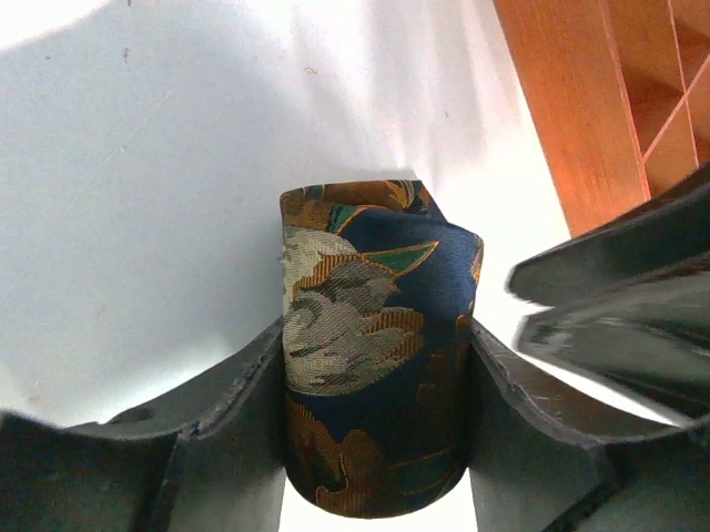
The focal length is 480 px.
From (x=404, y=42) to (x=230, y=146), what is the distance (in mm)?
91

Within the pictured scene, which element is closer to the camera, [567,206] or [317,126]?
[317,126]

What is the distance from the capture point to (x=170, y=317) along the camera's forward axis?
0.453ft

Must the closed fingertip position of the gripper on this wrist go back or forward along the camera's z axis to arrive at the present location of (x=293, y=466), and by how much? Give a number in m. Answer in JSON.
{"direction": "back", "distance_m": 0.039}

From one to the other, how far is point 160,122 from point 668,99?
0.29 metres

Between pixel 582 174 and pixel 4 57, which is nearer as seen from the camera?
pixel 4 57

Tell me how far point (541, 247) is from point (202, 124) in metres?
0.20

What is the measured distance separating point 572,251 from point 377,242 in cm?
11.1

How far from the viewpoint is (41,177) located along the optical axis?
0.12 meters

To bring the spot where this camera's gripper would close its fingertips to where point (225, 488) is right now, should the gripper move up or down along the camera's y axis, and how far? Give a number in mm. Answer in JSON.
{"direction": "down", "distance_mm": 17}

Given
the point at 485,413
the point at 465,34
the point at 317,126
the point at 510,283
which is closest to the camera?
the point at 485,413

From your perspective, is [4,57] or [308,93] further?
[308,93]

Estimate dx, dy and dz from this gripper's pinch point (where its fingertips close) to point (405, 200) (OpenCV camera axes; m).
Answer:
(0.012, -0.044, 0.036)

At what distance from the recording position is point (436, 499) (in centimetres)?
10.7

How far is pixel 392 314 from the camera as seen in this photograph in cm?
9.8

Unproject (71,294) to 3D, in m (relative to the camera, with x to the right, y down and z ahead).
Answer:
(-0.070, 0.007, 0.123)

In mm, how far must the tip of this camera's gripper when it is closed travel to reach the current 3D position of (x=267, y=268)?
40

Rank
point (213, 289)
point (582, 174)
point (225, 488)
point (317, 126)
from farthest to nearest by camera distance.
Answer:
1. point (582, 174)
2. point (317, 126)
3. point (213, 289)
4. point (225, 488)

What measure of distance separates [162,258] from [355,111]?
0.289 feet

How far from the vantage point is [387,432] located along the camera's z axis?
10.0 cm

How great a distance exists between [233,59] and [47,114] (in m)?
0.05

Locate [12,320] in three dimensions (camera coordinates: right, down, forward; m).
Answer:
(-0.080, 0.013, 0.116)

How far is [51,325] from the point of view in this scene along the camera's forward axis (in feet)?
0.40

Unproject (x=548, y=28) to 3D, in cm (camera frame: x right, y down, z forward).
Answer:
(9.3, -11.4, 22.2)

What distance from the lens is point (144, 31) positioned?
0.13 m

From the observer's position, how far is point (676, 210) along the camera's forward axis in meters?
0.16

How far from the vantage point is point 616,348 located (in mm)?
143
